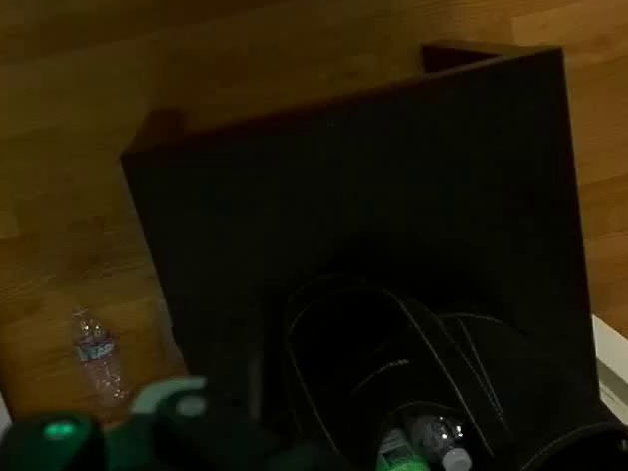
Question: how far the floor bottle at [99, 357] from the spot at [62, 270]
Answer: Best guess: 0.18 m.

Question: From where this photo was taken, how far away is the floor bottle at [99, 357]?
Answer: It's 1.37 m away.

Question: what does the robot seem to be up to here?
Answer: it looks like it may be picking up or collecting plastic bottles, though nothing is clearly being grasped.

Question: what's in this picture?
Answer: a dim view looking down at a black table-like piece of furniture on a wooden floor, with a dark stitched item holding a couple of bottles and a clear plastic bottle on the floor to the left.

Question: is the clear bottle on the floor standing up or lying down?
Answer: looks like it's lying down

